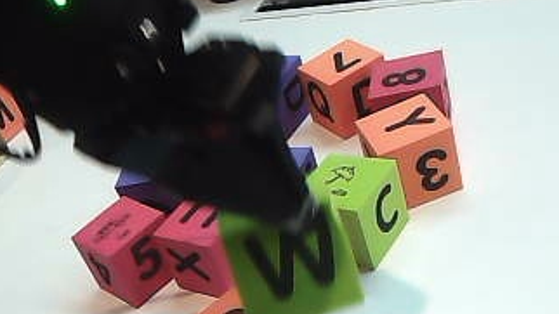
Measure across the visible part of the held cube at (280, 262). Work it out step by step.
Real span ≈ 5.2 cm
Opposite edges: (233, 277), (349, 241)
Apparent span = √((349 - 233)² + (277 - 241)²) = 121 px
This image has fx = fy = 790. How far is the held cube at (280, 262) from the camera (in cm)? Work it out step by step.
Depth = focal length × real span / apparent span = 790 × 5.2 / 121 = 34.0 cm
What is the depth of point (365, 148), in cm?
53.0
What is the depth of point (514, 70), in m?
0.61
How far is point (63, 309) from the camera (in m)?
0.58
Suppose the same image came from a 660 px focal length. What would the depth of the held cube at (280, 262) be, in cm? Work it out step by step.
Depth = focal length × real span / apparent span = 660 × 5.2 / 121 = 28.4 cm
